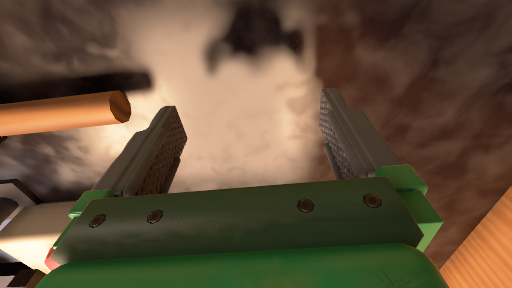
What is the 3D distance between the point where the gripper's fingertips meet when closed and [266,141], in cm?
9.8

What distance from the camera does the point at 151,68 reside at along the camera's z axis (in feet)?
0.650

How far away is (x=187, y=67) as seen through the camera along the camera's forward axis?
0.648ft

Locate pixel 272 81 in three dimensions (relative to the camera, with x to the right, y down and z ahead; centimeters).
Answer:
(1.5, -5.8, 20.5)

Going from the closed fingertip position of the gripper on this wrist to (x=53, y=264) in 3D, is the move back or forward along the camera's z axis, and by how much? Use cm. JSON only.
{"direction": "forward", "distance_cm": 10.0}

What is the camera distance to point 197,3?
0.168 meters

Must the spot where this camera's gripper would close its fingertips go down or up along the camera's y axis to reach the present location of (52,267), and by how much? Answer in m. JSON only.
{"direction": "down", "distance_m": 0.163}

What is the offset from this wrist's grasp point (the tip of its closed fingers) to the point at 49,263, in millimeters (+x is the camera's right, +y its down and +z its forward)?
(-231, 156, 101)

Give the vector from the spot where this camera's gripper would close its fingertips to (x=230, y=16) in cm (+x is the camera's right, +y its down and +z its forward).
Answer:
(-1.5, -8.0, 2.1)

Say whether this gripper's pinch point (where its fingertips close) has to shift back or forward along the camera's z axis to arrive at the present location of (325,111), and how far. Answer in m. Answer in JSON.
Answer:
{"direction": "back", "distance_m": 0.021}

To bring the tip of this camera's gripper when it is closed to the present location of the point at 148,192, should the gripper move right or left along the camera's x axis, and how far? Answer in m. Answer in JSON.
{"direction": "left", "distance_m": 0.047}

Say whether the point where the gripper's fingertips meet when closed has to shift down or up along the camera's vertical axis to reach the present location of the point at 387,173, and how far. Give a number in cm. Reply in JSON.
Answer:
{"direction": "down", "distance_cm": 3.0}

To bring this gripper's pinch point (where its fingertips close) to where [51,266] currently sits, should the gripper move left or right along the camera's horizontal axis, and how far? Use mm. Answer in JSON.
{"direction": "left", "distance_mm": 231}

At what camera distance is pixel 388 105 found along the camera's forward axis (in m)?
0.220

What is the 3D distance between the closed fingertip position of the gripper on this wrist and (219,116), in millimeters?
83

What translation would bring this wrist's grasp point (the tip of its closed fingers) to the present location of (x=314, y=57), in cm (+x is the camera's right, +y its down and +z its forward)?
(5.5, -5.5, 4.0)

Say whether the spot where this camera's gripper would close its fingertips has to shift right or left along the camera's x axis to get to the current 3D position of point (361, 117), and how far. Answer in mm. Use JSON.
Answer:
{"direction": "right", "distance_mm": 56}
